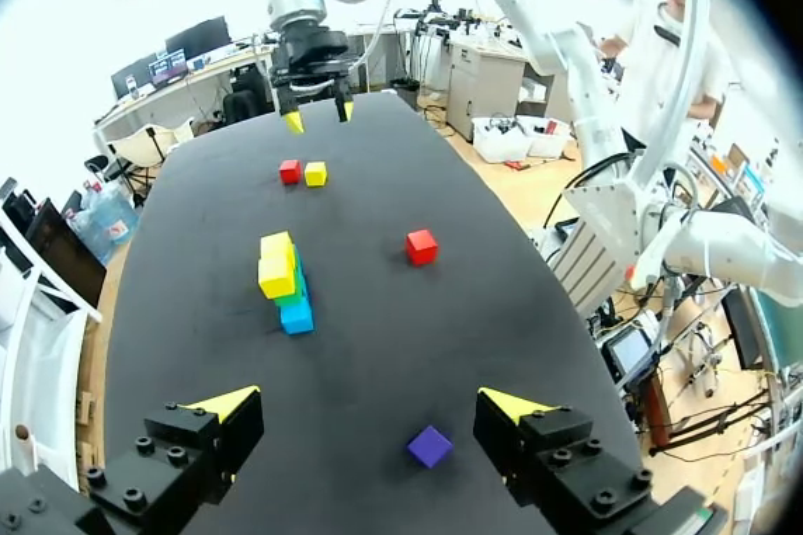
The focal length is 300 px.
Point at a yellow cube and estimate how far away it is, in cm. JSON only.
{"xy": [274, 270], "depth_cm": 27.8}
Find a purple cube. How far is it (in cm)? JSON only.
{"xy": [430, 447], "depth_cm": 23.4}
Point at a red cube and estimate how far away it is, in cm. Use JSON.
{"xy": [420, 242], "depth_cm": 36.7}
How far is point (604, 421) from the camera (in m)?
0.243
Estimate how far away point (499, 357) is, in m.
0.308
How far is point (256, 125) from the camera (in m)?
0.671
